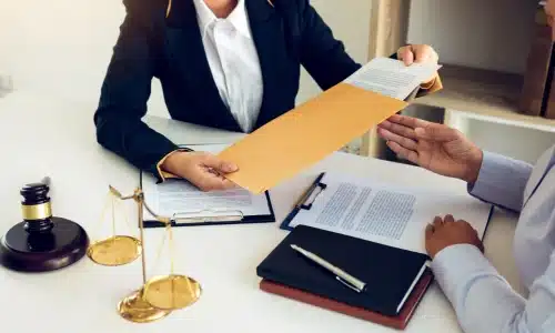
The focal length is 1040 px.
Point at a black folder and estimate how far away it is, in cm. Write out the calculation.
Position in the image: (350, 259)
Opposite edges: (268, 256), (419, 279)
Size in pixels = sqrt((419 - 268)^2 + (279 - 256)^2) = 153 px
True size: about 20.3 cm
Depth = focal length * true size / size in pixels = 1040 * 20.3 / 153 = 138.0 cm
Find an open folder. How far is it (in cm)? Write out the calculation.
Position in the image: (324, 122)
Opposite edges: (229, 178), (435, 64)
Size in pixels = sqrt((435 - 229)^2 + (178 - 64)^2) = 235 px
True size: about 35.9 cm
Depth = focal length * true size / size in pixels = 1040 * 35.9 / 235 = 158.9 cm
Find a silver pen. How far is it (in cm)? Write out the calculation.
Position in the image: (333, 270)
Opposite edges: (291, 244), (364, 289)
Size in pixels = sqrt((364 - 291)^2 + (289 - 244)^2) = 86 px
True size: about 11.1 cm
Depth = focal length * true size / size in pixels = 1040 * 11.1 / 86 = 134.2 cm
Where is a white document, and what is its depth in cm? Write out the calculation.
Position in the image: (385, 211)
Opposite edges: (301, 209), (487, 215)
Size in pixels = sqrt((487 - 301)^2 + (215 - 209)^2) = 186 px
True size: about 28.3 cm
Depth = focal length * true size / size in pixels = 1040 * 28.3 / 186 = 158.2 cm
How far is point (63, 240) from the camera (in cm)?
144.9
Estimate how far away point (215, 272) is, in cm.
141.8
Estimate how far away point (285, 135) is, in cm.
157.7
